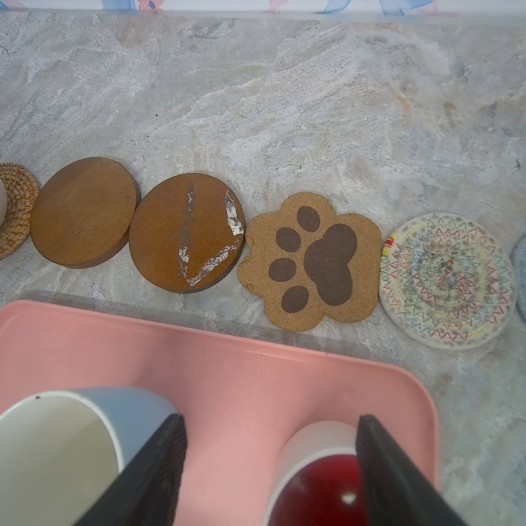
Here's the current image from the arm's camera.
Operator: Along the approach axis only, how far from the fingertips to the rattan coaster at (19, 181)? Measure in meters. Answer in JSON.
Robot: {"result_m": 0.254}
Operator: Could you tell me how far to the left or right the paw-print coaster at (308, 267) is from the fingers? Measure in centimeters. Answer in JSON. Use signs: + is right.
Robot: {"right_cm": 2.9}
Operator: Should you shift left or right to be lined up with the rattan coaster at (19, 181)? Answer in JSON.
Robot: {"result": "left"}
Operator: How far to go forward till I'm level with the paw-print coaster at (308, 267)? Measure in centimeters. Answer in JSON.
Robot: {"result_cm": 17.1}
